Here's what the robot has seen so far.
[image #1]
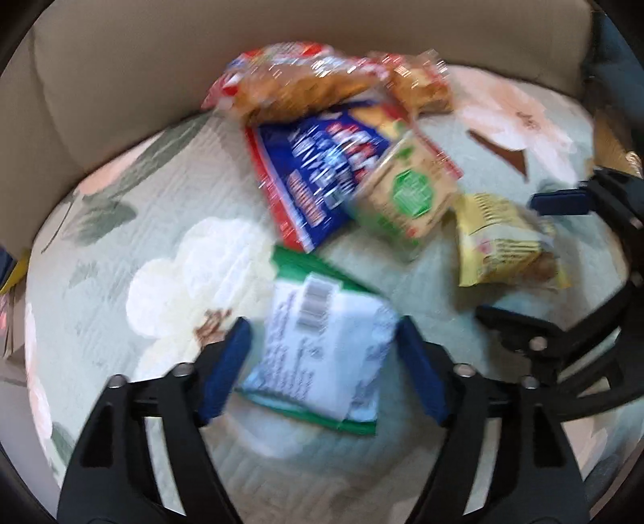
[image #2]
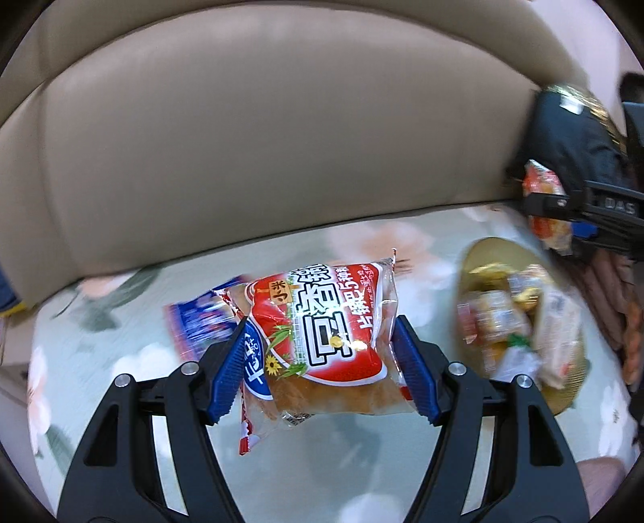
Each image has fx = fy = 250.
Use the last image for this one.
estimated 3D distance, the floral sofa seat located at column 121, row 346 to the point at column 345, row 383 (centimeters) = 34.9
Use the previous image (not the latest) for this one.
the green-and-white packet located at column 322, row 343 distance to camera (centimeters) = 10.6
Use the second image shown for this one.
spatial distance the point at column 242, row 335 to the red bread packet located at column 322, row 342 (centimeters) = 3.6
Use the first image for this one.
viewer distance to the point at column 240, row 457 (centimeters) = 9.9
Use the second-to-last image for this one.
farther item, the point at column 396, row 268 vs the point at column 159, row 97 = point at column 159, row 97
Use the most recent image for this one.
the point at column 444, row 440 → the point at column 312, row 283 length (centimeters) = 9.0
